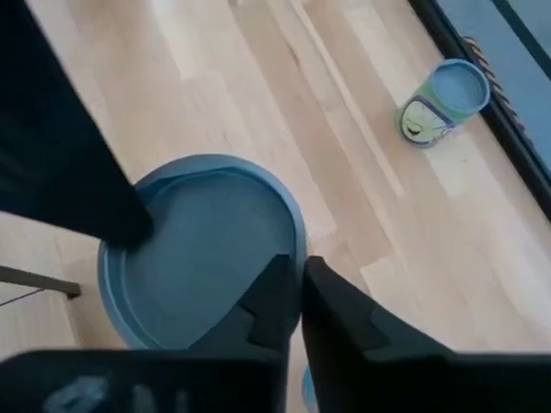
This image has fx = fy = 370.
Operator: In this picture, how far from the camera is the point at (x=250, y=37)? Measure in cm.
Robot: 46.7 cm
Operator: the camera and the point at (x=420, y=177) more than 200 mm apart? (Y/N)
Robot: Y
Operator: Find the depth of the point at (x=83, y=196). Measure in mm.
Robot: 99 mm
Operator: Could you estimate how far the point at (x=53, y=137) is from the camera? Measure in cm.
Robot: 8.8 cm
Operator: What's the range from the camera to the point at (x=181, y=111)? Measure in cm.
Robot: 42.8 cm
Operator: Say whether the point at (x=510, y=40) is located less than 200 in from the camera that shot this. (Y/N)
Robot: Y
